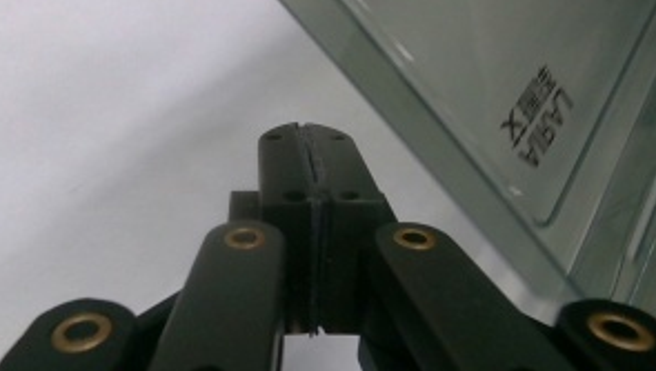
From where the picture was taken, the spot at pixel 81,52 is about 5.9 inches away.
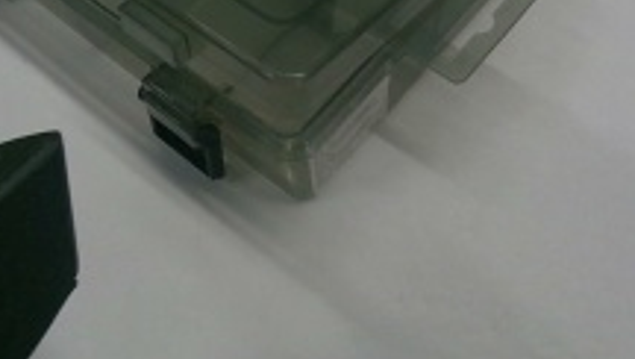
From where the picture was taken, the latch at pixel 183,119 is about 6.7 inches away.
